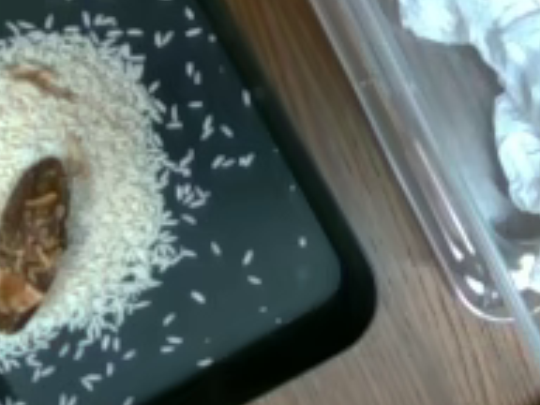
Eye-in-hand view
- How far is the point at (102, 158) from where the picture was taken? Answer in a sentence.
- The point at (102, 158) sits 15 in from the camera.
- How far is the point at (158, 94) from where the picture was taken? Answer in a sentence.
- The point at (158, 94) sits 15 in from the camera.
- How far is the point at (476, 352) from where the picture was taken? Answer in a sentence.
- The point at (476, 352) sits 16 in from the camera.
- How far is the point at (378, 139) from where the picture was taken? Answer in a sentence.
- The point at (378, 139) sits 15 in from the camera.
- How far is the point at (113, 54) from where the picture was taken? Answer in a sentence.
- The point at (113, 54) sits 15 in from the camera.
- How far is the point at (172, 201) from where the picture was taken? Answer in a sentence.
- The point at (172, 201) sits 15 in from the camera.
